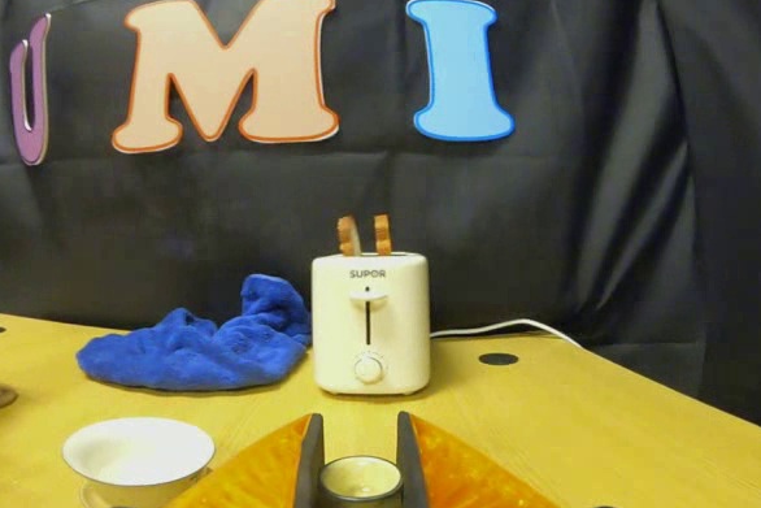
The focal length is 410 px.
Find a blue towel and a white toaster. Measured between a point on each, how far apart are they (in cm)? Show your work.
Blue towel: pixel (175, 356), depth ~ 44.4 cm
White toaster: pixel (372, 330), depth ~ 43.1 cm
Difference across the image ~ 23.9 cm
Depth difference = 44.4 - 43.1 = 1.3 cm
Total distance = sqrt(difference across the image**2 + depth difference**2) = sqrt(23.9**2 + 1.3**2) = 23.9 cm
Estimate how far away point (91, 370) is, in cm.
40.3
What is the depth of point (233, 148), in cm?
63.6
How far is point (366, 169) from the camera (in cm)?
65.2
